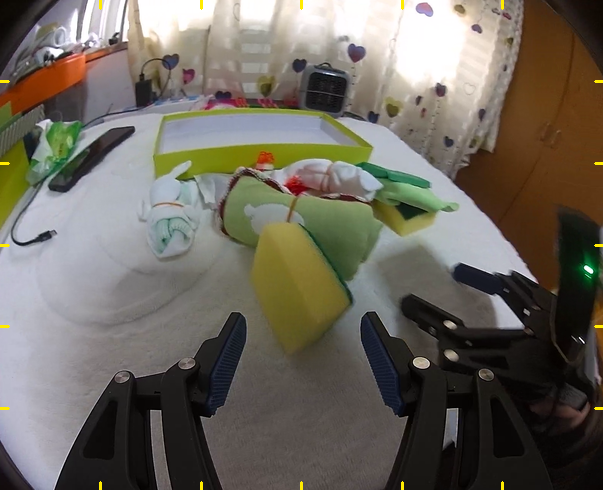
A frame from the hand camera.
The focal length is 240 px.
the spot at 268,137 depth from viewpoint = 13 inches.
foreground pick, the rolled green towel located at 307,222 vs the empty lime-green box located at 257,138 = The rolled green towel.
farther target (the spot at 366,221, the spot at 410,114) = The spot at 410,114.
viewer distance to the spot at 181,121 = 11 inches.
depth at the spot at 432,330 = 5 inches.
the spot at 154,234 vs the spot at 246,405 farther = The spot at 154,234.
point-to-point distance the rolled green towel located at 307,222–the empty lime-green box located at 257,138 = 9 inches.
